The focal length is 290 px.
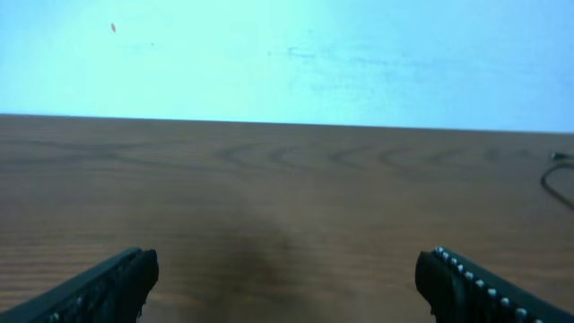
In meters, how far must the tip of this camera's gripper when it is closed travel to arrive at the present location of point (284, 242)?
0.30

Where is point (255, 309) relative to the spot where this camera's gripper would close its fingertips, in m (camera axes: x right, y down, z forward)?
(-0.037, 0.131, 0.229)

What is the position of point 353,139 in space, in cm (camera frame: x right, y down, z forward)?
(12.9, -4.4, 58.1)

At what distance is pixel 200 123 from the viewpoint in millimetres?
560

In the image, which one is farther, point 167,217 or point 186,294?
point 167,217

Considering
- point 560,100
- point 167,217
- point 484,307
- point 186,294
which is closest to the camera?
point 484,307

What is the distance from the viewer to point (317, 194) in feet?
1.51

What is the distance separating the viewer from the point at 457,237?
0.43m

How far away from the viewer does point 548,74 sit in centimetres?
58.3

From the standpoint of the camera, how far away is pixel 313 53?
50.1 cm

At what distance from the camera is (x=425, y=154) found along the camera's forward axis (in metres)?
0.57

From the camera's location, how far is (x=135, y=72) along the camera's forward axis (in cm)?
49.2

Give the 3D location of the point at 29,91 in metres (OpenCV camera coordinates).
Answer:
(-0.447, -0.122, 0.496)

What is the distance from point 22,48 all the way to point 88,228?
0.32 metres

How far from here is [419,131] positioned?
63.1 centimetres

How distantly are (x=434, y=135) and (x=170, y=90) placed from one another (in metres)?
0.54

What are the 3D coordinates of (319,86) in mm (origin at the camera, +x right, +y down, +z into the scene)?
(57, -141, 546)

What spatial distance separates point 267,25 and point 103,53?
269 mm

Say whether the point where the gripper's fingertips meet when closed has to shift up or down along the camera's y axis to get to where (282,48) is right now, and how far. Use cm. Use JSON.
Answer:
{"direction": "up", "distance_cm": 22.4}

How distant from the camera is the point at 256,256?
0.37 metres

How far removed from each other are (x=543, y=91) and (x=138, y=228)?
80.9 cm

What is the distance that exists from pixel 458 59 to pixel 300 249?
0.46 meters

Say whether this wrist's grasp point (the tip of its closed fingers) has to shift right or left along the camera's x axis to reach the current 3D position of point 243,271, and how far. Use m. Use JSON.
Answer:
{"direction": "left", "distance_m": 0.055}

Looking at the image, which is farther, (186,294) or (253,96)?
(253,96)

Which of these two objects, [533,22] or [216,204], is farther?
[533,22]

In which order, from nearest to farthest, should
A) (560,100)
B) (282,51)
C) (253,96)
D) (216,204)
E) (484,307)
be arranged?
(484,307), (216,204), (282,51), (253,96), (560,100)

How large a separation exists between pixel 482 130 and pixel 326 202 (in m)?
0.46
